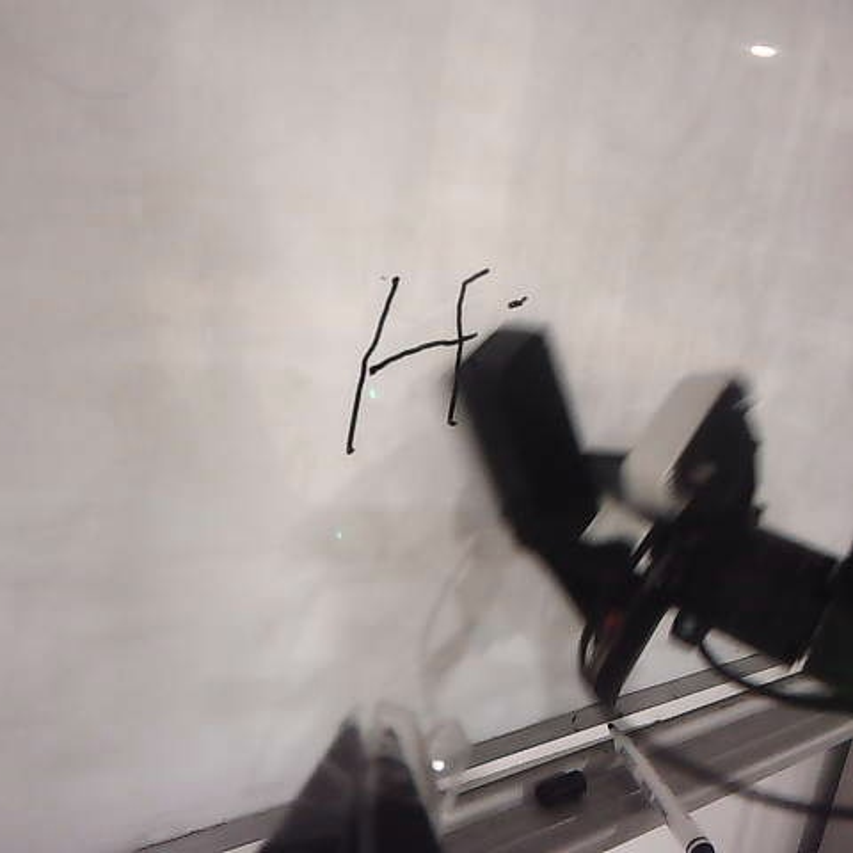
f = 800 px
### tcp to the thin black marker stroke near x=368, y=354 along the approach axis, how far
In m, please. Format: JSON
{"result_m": 0.28}

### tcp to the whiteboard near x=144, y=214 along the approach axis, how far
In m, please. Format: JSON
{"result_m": 0.24}

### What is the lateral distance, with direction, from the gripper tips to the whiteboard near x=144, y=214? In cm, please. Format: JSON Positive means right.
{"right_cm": -11}

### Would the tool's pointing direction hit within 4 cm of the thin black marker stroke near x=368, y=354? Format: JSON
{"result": false}

